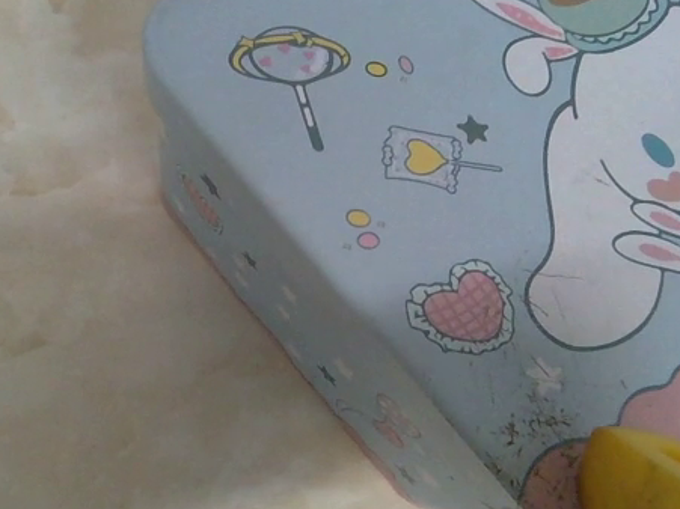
Estimate the true distance between the surface at (x=444, y=387) and the surface at (x=254, y=107). 5.8 centimeters
Estimate the true distance between the surface at (x=475, y=366) and the surface at (x=181, y=176). 7.5 centimeters
Estimate the true distance between the surface at (x=211, y=283) and the surface at (x=409, y=176). 8.0 centimeters
Can you tell if the surface at (x=254, y=107) is closer to the camera than the surface at (x=36, y=160)? Return a boolean. True
Please report the distance between the lens and the surface at (x=181, y=176). 13.2 centimeters
